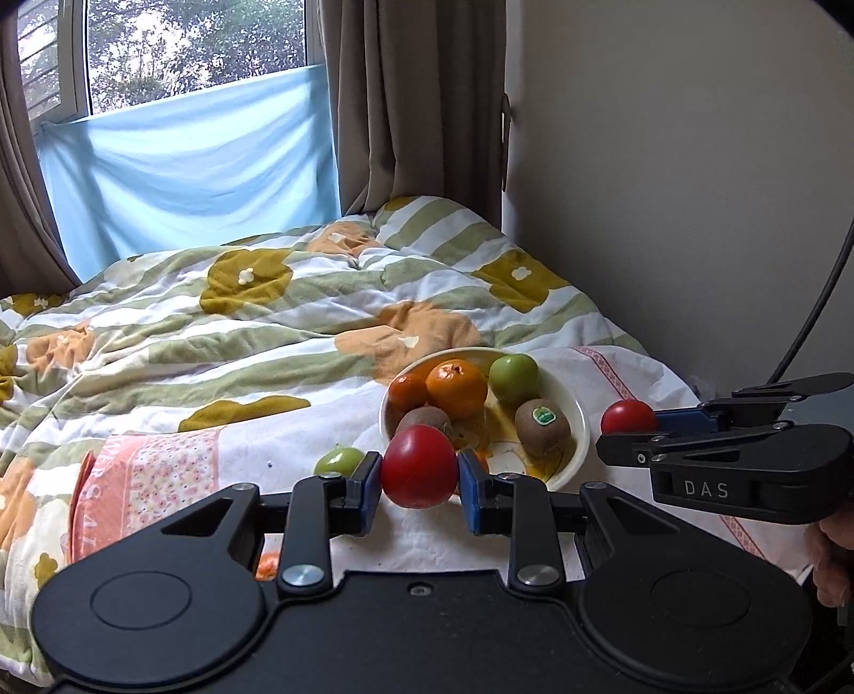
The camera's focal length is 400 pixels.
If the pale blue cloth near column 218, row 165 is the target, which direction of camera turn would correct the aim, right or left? left
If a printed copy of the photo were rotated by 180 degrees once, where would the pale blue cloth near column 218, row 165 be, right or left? right
